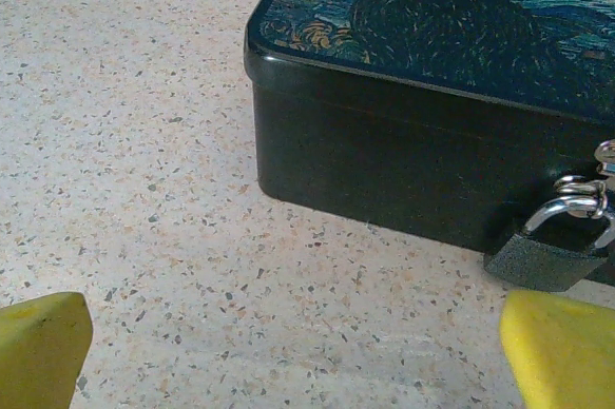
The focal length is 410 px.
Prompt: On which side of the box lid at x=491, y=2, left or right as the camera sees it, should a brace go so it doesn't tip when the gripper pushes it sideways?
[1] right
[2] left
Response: [1]

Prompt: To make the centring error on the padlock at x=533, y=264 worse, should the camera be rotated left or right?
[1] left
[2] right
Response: [1]

